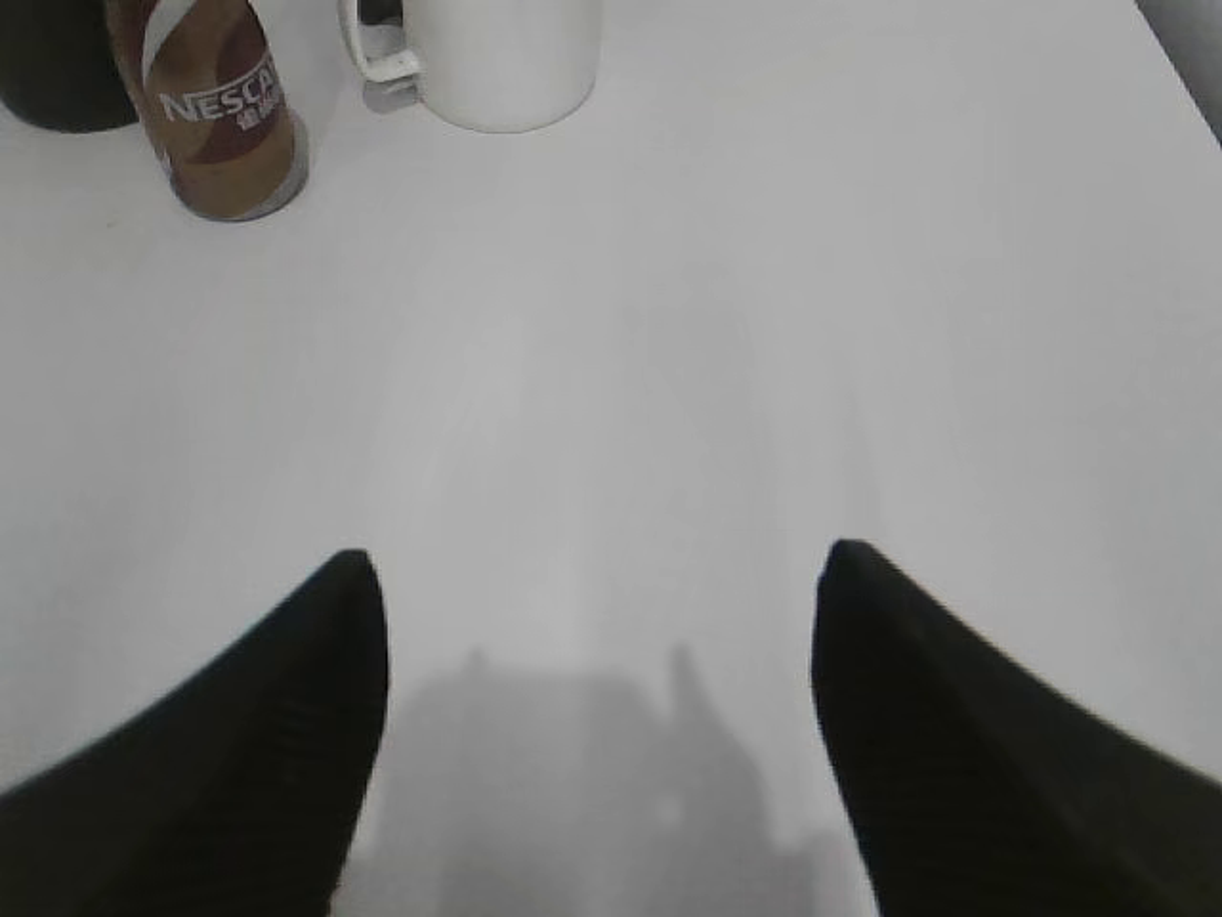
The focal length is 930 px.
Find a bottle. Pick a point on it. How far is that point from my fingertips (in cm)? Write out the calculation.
Where the fingertips would meet: at (606, 620), depth ~ 12.1 cm
Bottle: at (193, 58), depth ~ 32.8 cm
Forward = object depth - fingertip depth = 32.8 - 12.1 = 20.7 cm
Right of the fingertips ~ -14.5 cm
Down from the fingertips ~ -15.2 cm
Total distance = sqrt(forward**2 + right**2 + down**2) = sqrt(20.7**2 + (-14.5)**2 + (-15.2)**2) = 29.5 cm
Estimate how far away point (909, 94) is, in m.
0.45
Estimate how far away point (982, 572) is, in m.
0.30
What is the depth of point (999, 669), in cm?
8.7
